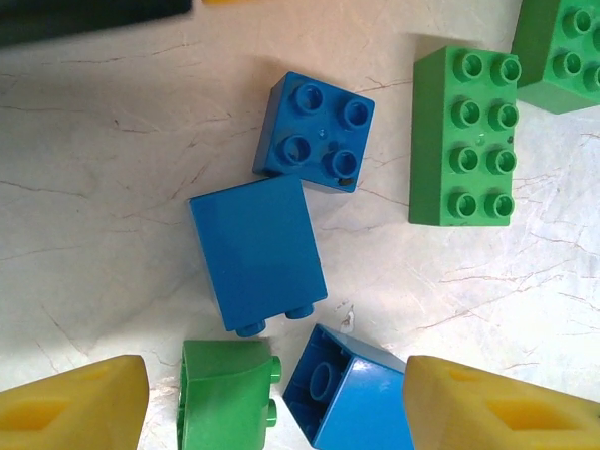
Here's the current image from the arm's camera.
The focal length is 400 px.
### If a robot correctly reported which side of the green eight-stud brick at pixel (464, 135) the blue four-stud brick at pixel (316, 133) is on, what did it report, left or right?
Left.

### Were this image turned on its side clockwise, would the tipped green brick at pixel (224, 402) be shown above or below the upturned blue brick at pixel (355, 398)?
Above.

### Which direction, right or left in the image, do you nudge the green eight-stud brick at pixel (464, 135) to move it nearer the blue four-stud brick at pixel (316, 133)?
Left.

